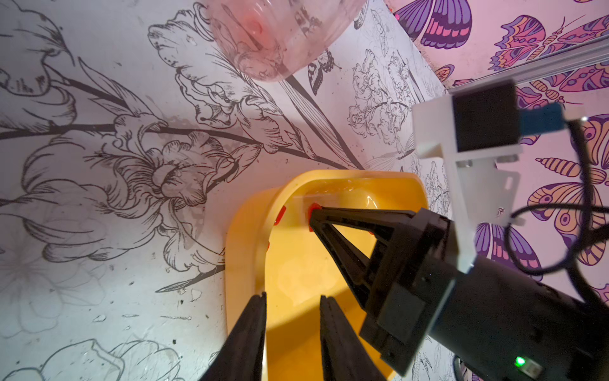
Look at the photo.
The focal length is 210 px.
<question>Estimate the camera's range to point [490, 43].</question>
<answer>~18.9 inches</answer>
<question>What's the camera depth reading for point [494, 71]?</question>
<answer>~22.5 inches</answer>
<question>Please tell me the depth of point [343, 130] as seen from the camera.</question>
<answer>~10.1 inches</answer>
<question>Would you say point [273, 169] sits under 4 inches away from the camera? Return a boolean.</question>
<answer>false</answer>
<question>Compared with point [490, 92], is point [88, 35] closer to the camera? Return a boolean.</question>
<answer>false</answer>
<question>Estimate depth: point [497, 36].</question>
<answer>~18.2 inches</answer>
